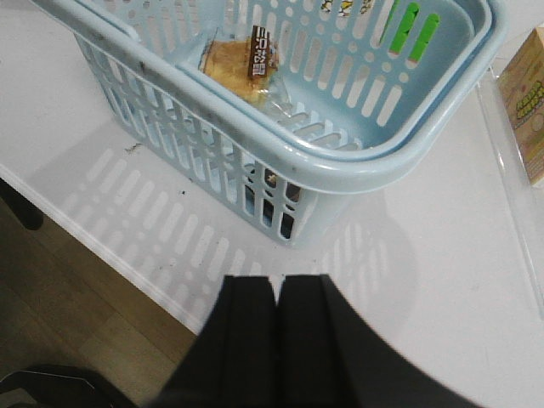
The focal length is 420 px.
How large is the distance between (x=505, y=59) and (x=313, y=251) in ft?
1.160

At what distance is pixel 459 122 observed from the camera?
49.2 cm

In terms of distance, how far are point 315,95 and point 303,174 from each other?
27.1 centimetres

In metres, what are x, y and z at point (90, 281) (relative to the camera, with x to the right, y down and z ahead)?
(-0.486, 0.238, 1.145)

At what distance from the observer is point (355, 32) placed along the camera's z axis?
1.284ft

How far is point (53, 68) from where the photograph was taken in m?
0.477

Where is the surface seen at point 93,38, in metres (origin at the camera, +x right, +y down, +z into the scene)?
(-0.108, -0.095, 0.259)

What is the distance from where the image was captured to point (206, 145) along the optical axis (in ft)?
1.048

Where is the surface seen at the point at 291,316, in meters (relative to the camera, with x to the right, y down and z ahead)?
(0.005, 0.028, 0.095)

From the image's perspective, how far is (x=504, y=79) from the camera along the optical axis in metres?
0.505

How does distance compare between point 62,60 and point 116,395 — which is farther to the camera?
point 116,395

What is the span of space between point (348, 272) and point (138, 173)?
225 mm

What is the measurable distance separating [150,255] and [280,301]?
295 mm

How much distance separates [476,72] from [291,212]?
0.152m

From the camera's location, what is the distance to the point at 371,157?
0.723ft

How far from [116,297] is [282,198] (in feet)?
3.175

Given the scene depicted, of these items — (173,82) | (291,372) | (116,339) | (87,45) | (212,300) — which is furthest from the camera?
(116,339)

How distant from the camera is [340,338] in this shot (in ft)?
0.271

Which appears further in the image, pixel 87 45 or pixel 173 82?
pixel 87 45

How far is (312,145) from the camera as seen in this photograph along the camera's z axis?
0.219m

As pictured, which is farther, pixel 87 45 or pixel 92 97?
pixel 92 97

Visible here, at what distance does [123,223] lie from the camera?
0.390m

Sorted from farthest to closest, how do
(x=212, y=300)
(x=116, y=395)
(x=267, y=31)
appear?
(x=116, y=395)
(x=267, y=31)
(x=212, y=300)
